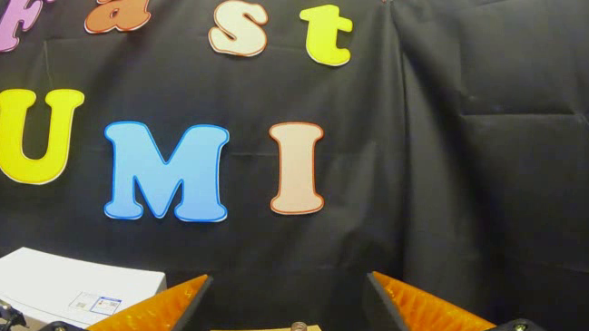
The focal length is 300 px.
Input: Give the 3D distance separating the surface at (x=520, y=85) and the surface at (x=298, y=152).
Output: 0.625 m
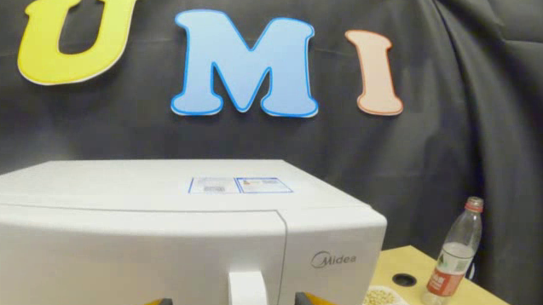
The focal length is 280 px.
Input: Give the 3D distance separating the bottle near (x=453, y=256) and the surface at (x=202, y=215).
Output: 0.443 m
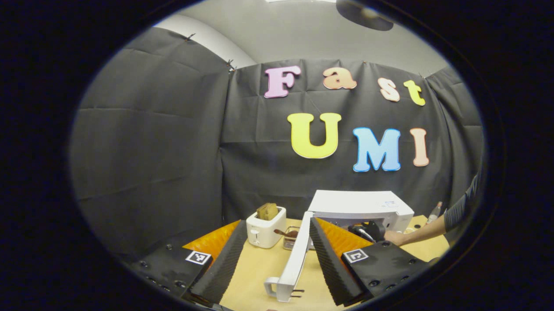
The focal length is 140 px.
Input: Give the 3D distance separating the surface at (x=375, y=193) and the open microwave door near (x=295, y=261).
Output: 0.584 m
